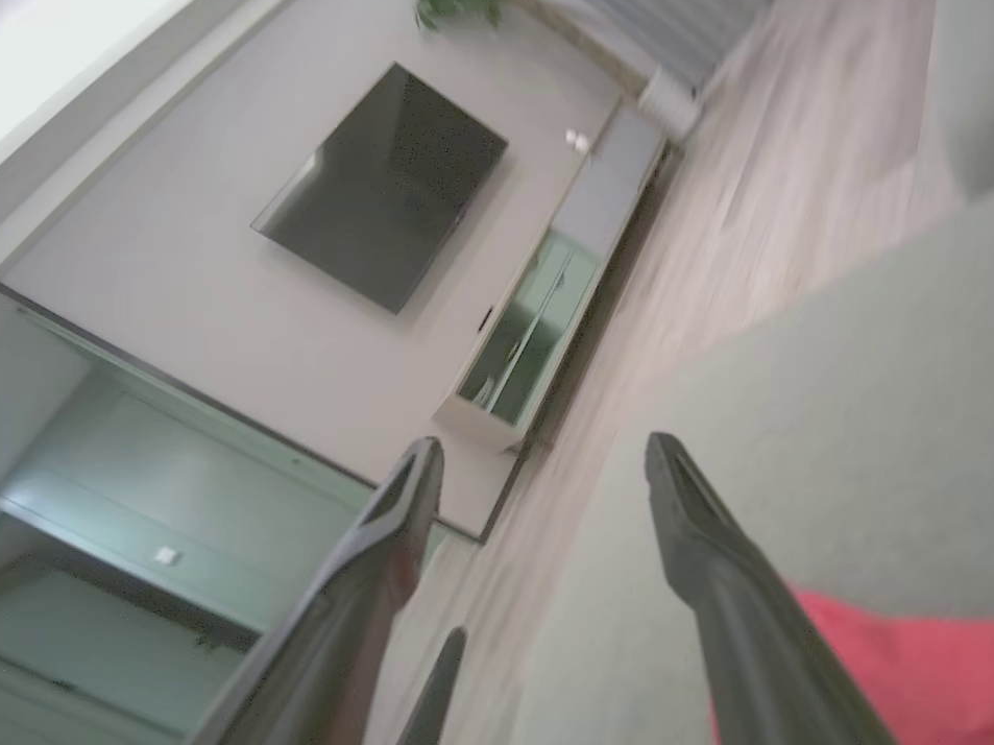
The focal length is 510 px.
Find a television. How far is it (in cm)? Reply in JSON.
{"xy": [367, 209], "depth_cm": 247.1}
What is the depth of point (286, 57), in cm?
256.0
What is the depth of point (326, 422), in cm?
227.9
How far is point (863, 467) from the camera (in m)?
0.288
